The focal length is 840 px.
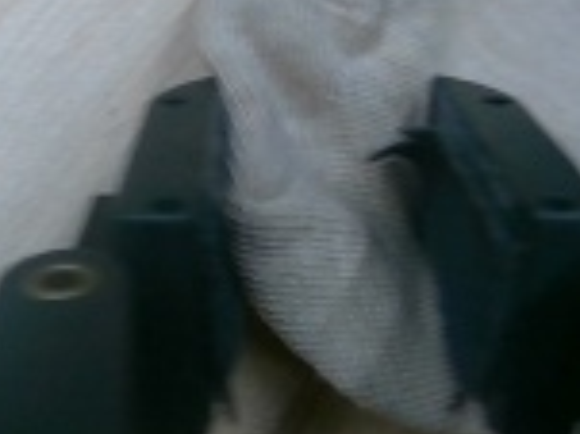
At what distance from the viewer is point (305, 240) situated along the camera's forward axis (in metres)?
0.088

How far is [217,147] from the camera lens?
87 millimetres

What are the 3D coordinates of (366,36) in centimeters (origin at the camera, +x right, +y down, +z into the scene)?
(0.9, -2.1, 9.8)

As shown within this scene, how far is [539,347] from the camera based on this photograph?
7.3 centimetres

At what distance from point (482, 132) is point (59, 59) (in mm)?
64

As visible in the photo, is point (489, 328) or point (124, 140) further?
point (124, 140)

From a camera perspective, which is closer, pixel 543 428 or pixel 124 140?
pixel 543 428

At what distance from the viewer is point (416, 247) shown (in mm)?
94

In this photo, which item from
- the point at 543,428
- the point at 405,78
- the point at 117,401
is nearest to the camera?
the point at 117,401

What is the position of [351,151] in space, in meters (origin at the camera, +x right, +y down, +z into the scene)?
(0.007, -0.008, 0.095)

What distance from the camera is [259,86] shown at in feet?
0.314

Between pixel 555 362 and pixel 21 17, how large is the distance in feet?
0.286

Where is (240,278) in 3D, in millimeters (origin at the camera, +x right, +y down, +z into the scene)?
(-5, 6, 87)

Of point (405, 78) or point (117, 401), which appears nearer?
point (117, 401)

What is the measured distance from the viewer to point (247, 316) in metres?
0.106

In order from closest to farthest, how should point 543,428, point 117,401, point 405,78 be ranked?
point 117,401
point 543,428
point 405,78

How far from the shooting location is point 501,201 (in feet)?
0.244

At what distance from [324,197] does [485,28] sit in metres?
0.033

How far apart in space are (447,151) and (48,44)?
0.063 metres

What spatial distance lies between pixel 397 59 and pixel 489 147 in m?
0.022

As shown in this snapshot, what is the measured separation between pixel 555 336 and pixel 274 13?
4.9 cm

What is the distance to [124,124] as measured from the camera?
0.377ft

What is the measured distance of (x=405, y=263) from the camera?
0.093m
